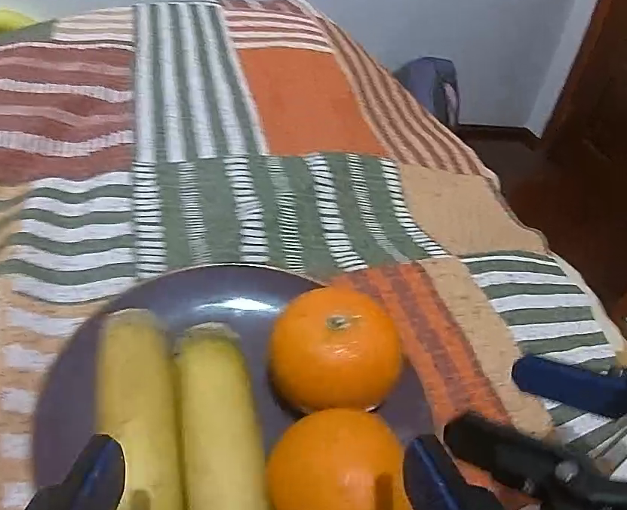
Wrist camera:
**What's the camera depth reading for the patchwork cloth @ (190, 91)?**
402 mm.

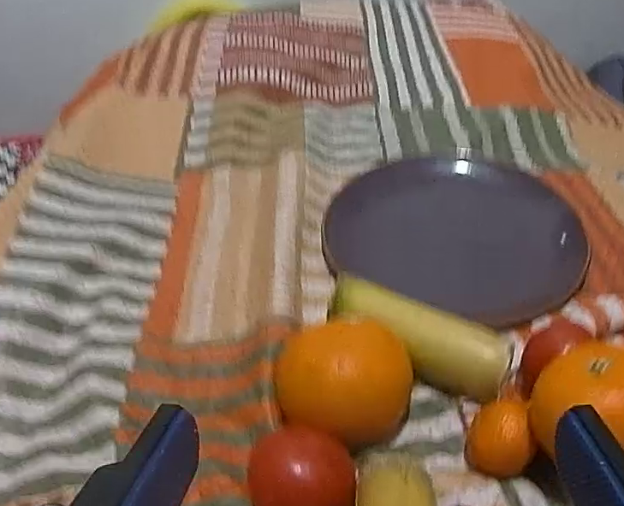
**What's the camera depth reading for the tomato @ (300, 479)?**
202 mm.

